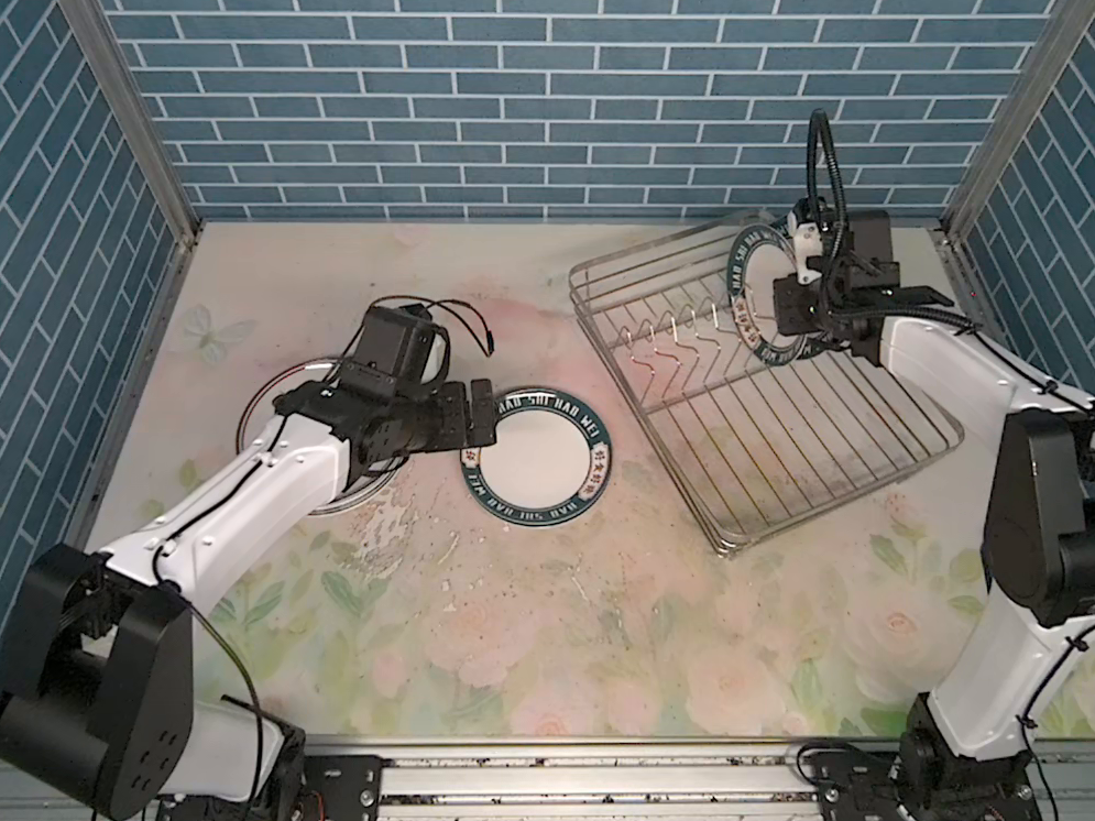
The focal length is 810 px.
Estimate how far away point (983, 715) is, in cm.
61.1
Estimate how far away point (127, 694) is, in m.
0.42
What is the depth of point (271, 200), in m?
1.24
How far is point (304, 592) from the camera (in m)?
0.88
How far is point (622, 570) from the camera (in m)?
0.90
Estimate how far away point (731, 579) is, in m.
0.89
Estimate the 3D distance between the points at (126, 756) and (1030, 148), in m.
1.20
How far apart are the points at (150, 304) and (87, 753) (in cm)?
86.3
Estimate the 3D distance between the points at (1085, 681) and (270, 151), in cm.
117.5
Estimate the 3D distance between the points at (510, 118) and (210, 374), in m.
0.53
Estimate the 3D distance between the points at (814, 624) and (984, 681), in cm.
27.0
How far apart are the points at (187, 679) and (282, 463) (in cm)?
14.4
